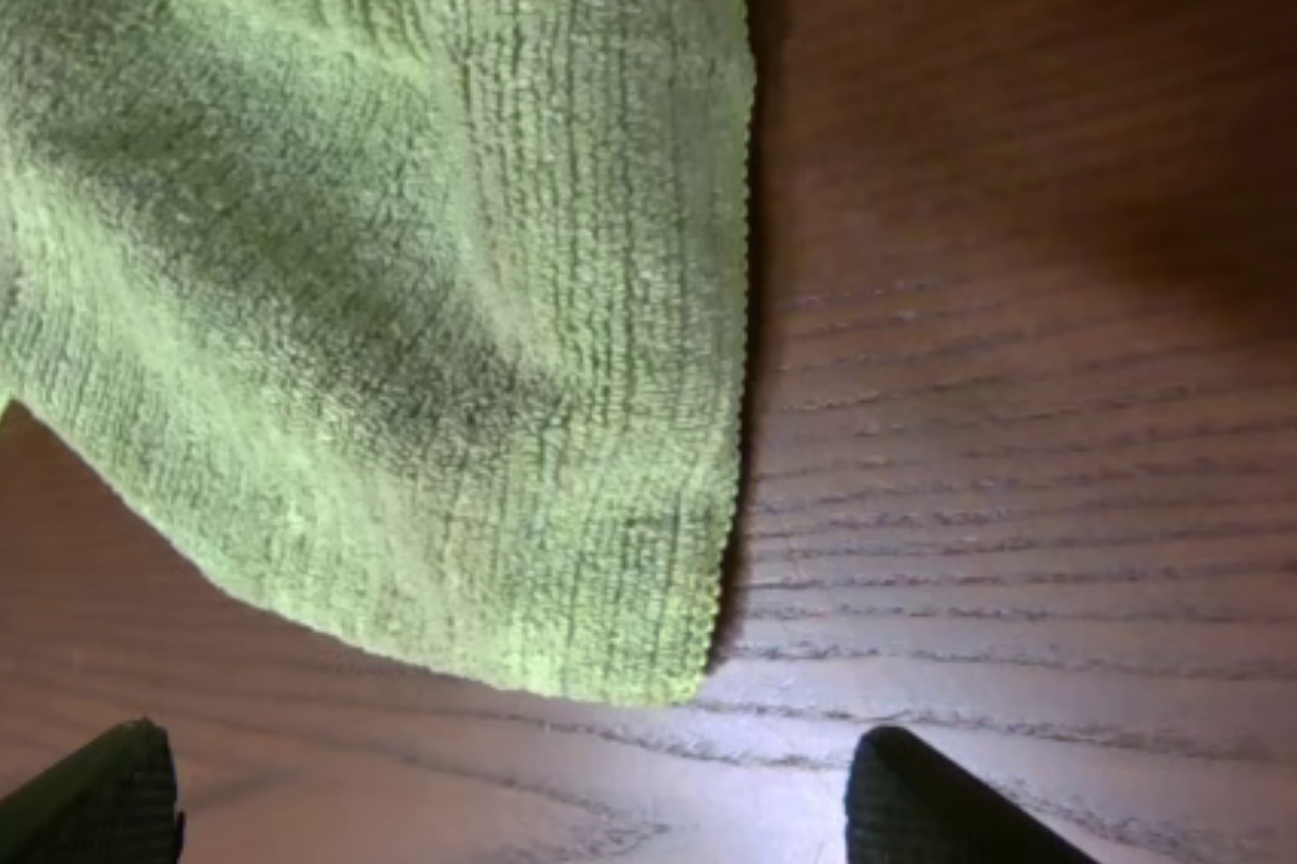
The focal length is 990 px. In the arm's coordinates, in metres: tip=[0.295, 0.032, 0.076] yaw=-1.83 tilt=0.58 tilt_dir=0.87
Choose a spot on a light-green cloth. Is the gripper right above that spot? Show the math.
Light-green cloth: at (279, 154)
Spot straight below the gripper: (770, 558)
Error right in the picture ≈ -0.101 m
Error up in the picture ≈ 0.070 m
Picture right, in the arm's axes = (cos(yaw), sin(yaw)) = (cos(-1.83), sin(-1.83)) = (-0.256, -0.967)
Picture up, in the arm's axes = (-sin(yaw), cos(yaw)) = (0.967, -0.256)
Move = error right × picture right + error up × picture up = -0.101 × (-0.256, -0.967) + 0.070 × (0.967, -0.256) = (0.094, 0.080) m
Goal = tip + move = (0.295, 0.032) + (0.094, 0.080) = (0.389, 0.112) m
Distance to move = √(0.094² + 0.080²) = 0.123 m
Lined up (within 0.02 m)? 0.123 ≥ 0.02, so no
